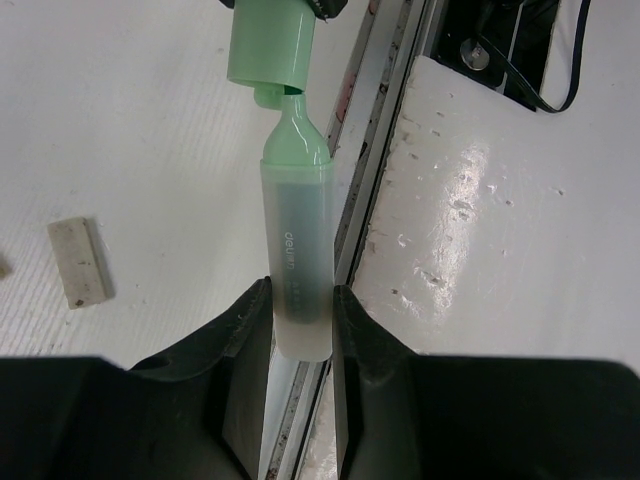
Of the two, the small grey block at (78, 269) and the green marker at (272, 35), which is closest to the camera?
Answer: green marker
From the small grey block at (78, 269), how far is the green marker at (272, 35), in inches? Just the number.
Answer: 8
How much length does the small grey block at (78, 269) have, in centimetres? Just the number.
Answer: 5
